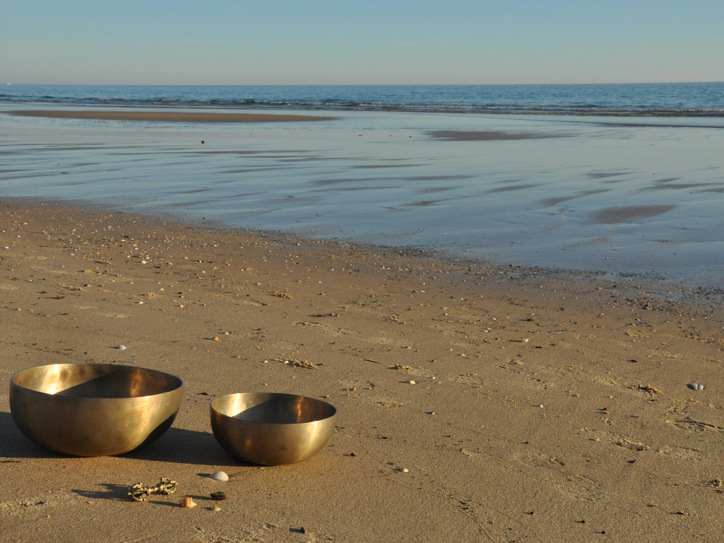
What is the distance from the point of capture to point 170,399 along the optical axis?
3.08m

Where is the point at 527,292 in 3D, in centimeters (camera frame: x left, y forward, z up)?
(-146, 656, -18)

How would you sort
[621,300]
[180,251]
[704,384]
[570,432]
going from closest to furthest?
[570,432]
[704,384]
[621,300]
[180,251]

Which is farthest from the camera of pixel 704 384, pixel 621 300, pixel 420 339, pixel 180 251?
pixel 180 251

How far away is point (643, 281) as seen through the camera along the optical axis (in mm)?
6923

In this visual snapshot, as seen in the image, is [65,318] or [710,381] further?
[65,318]

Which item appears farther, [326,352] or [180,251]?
[180,251]

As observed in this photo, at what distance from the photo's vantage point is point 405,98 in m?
79.7

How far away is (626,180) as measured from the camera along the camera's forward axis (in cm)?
1377

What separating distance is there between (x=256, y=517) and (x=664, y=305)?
4.52 m

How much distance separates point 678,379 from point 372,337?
197 centimetres

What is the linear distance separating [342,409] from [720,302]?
13.0ft

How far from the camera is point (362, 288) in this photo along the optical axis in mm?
6649

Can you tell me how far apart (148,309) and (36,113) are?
42.7 meters

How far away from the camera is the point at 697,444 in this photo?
3.51 m

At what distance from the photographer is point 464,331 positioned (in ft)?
17.6

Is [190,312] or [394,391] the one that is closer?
[394,391]

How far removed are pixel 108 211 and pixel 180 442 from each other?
317 inches

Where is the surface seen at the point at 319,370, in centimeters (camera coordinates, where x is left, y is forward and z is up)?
(25, 443, -59)

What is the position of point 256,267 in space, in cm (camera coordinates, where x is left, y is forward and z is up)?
(105, 739, 4)

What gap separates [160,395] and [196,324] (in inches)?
90.4

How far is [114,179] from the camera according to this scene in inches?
562

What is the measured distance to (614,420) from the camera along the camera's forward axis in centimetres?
379
